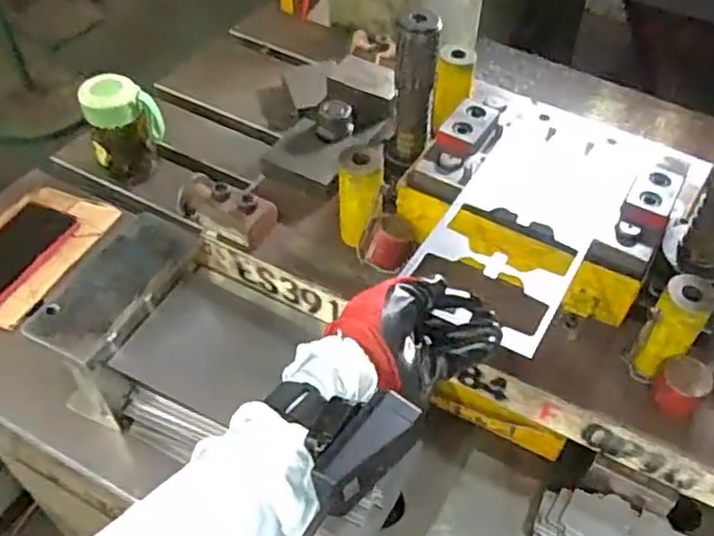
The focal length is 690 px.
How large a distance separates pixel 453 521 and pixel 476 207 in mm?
291

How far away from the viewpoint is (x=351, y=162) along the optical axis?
63.0 centimetres

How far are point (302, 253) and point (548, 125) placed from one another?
0.272 m

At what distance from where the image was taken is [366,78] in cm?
81.1

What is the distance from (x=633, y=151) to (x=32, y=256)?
2.209 ft

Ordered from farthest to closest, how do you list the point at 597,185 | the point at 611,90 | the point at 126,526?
the point at 611,90
the point at 597,185
the point at 126,526

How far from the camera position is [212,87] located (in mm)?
1082

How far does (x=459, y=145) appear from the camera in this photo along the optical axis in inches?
25.17

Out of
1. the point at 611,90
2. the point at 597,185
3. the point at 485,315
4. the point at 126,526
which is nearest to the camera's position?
the point at 126,526

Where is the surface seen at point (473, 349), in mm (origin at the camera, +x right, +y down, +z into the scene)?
(85, 60, 484)

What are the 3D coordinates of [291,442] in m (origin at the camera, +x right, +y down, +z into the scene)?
(-0.035, 0.097, 0.378)

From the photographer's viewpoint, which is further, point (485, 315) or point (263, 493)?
point (485, 315)

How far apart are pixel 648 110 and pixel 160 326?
1.201m

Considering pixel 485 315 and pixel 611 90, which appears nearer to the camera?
pixel 485 315

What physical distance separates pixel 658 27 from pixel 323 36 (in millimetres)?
1461

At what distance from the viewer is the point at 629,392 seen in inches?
22.17

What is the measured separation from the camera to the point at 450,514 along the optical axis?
0.627 meters

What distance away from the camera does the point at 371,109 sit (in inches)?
31.69

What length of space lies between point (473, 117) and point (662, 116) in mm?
959

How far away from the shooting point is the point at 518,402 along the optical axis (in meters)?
0.587

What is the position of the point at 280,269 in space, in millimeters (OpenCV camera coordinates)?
(-70, 3, 672)

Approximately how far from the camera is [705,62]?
206.9 centimetres

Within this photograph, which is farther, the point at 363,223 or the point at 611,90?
the point at 611,90
